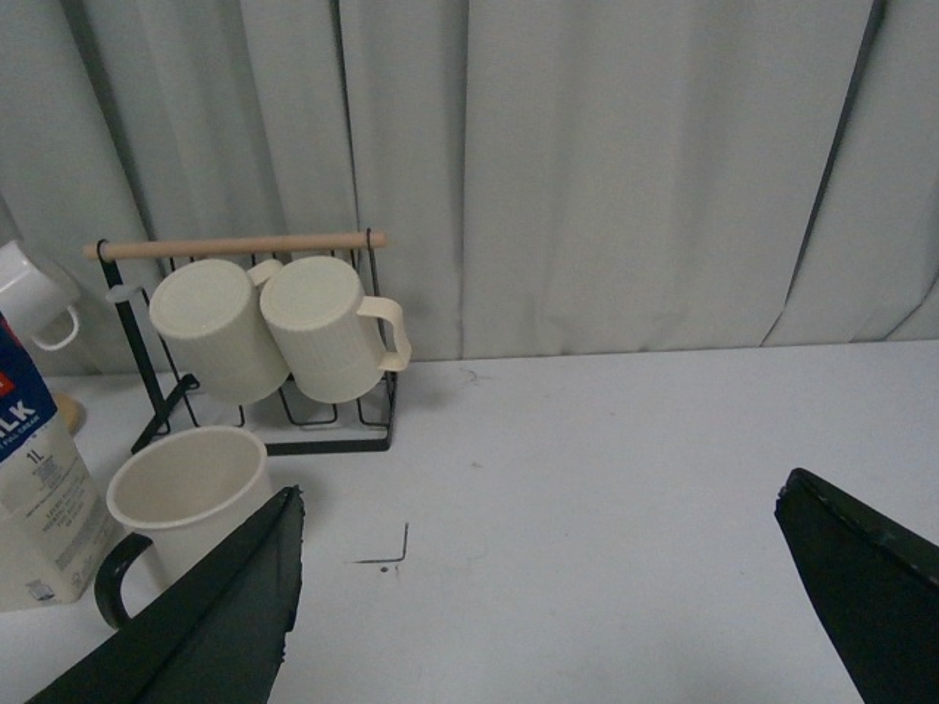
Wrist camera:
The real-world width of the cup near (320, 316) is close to 8.8 cm.
